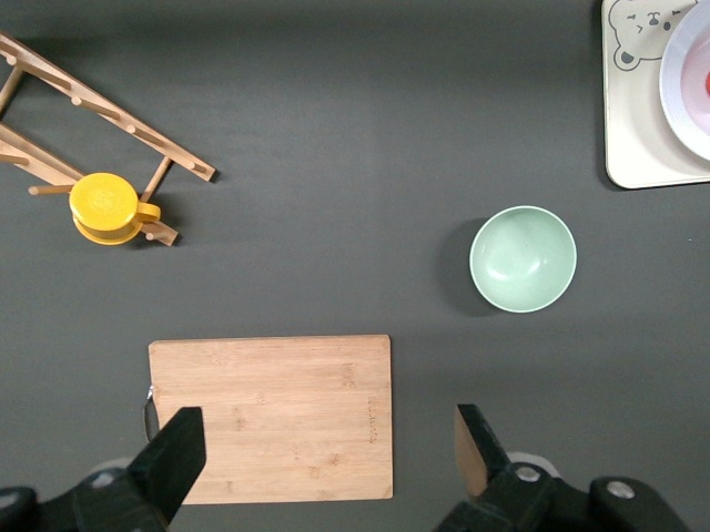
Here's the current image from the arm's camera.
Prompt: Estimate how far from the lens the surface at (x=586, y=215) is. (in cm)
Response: 58.7cm or so.

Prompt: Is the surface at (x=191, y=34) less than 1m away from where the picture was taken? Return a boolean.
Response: true

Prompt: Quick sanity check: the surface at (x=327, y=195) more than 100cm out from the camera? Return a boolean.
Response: false

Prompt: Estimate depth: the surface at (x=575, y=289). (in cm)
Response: Roughly 59.8cm.

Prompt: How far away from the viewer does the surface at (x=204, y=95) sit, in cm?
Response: Roughly 56.3cm from the viewpoint.

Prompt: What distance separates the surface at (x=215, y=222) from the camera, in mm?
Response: Somewhere near 582mm.

